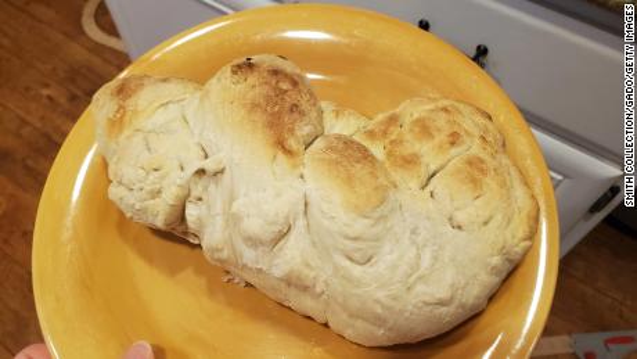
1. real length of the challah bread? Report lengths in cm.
Estimated 23.0 cm.
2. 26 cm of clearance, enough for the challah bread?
Yes
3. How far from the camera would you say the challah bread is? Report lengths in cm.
38.9 cm.
